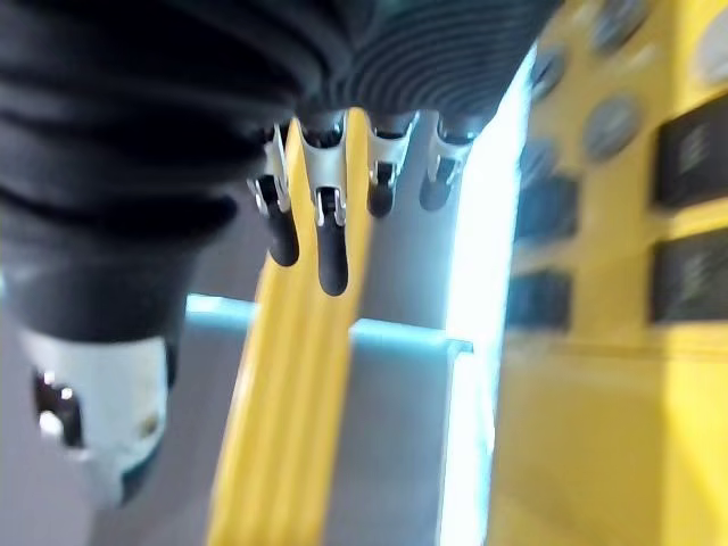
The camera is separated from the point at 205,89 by 5 centimetres.
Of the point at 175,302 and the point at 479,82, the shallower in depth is the point at 479,82.
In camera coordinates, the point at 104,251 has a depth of 8 centimetres.
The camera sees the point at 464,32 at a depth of 7 centimetres.
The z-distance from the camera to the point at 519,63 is 8 centimetres.
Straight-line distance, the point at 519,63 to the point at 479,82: 1 centimetre.
